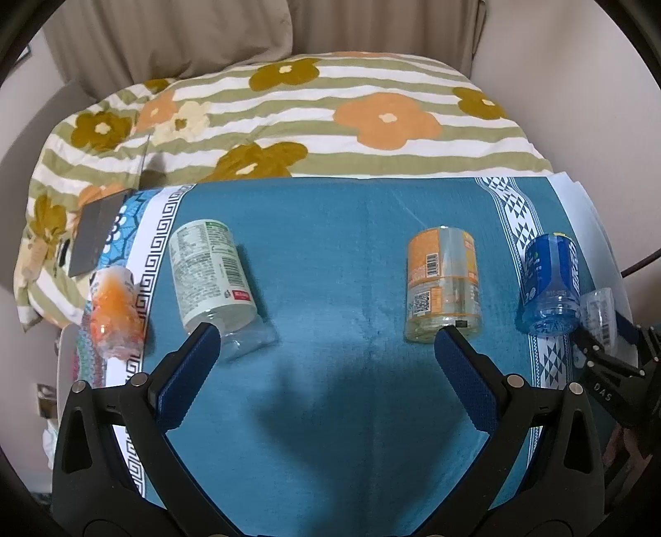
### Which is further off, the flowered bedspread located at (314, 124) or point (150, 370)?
the flowered bedspread located at (314, 124)

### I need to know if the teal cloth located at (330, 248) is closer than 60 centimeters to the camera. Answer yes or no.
yes

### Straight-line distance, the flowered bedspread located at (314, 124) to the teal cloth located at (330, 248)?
about 51.0 centimeters

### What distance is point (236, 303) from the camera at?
about 17.0 centimeters

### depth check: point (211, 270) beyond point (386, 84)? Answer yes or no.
no

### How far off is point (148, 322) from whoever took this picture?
about 21.4 centimeters

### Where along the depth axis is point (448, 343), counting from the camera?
about 9.6 centimeters

